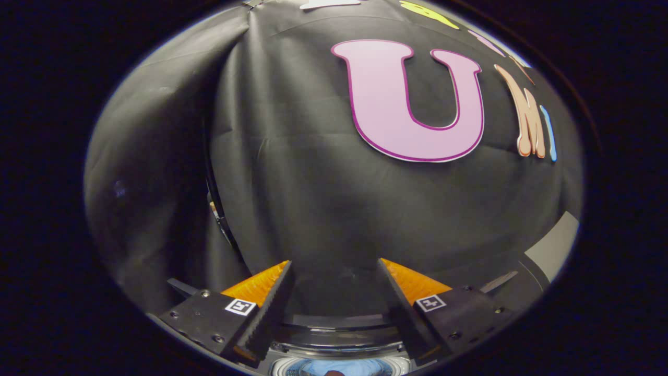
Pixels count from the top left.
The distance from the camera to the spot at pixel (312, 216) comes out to 32.7 cm.
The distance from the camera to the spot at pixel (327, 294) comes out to 35.3 cm.
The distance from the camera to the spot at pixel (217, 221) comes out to 28.9 cm.
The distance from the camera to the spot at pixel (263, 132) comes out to 27.0 cm.
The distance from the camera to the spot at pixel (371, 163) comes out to 29.4 cm.
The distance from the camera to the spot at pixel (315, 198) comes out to 31.8 cm.
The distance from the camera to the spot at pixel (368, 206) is 31.9 cm.
